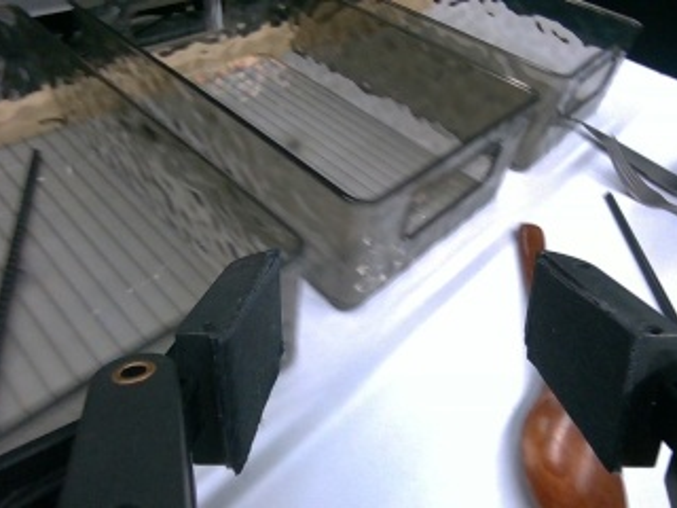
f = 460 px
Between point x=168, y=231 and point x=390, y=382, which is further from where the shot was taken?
Between point x=390, y=382 and point x=168, y=231, the object deeper in the scene is point x=168, y=231.
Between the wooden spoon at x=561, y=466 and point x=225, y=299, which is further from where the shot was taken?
Between point x=225, y=299 and the wooden spoon at x=561, y=466, the object deeper in the scene is the wooden spoon at x=561, y=466.
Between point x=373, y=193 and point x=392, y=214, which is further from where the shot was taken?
Between point x=392, y=214 and point x=373, y=193, the object deeper in the scene is point x=373, y=193.
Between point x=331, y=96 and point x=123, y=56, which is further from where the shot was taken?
Between point x=123, y=56 and point x=331, y=96, the object deeper in the scene is point x=331, y=96.
